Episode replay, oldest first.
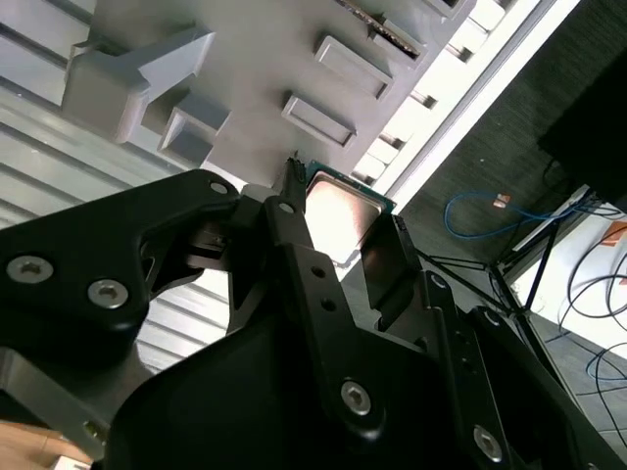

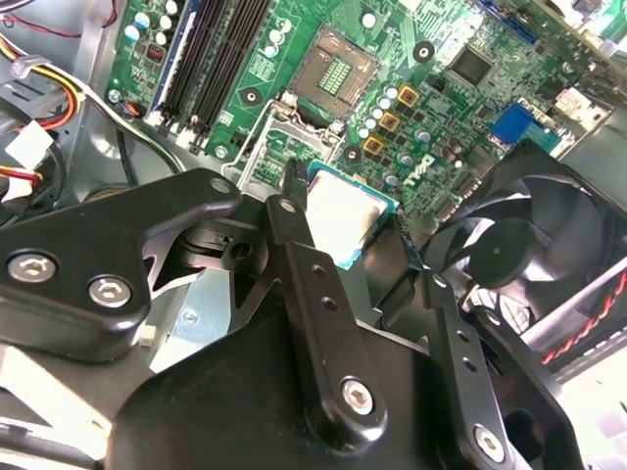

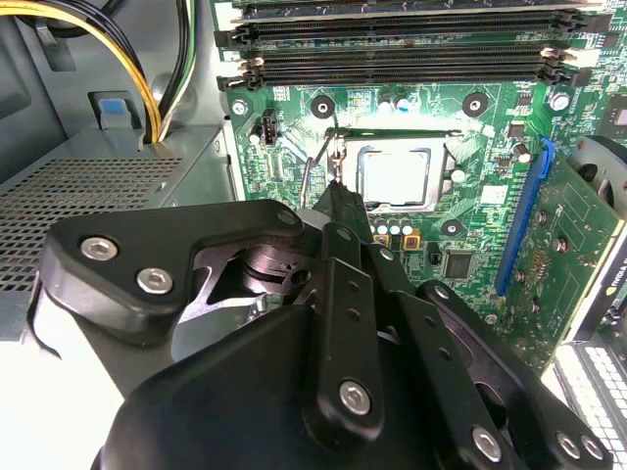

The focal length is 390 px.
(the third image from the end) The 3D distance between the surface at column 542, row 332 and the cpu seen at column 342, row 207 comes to 176.9 centimeters.
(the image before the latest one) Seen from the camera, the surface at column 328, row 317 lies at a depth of 7.8 centimeters.
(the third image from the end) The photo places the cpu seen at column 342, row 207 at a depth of 15.0 centimeters.
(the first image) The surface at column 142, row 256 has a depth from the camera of 8.7 centimeters.
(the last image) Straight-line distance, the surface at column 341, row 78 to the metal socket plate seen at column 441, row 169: 7.2 centimeters.
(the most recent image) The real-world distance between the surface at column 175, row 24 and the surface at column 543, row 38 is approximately 17.3 centimeters.
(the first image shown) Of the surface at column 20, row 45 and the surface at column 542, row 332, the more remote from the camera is the surface at column 542, row 332.
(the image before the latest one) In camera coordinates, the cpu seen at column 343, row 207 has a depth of 15.2 centimeters.
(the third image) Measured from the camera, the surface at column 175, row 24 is 19.2 centimeters away.
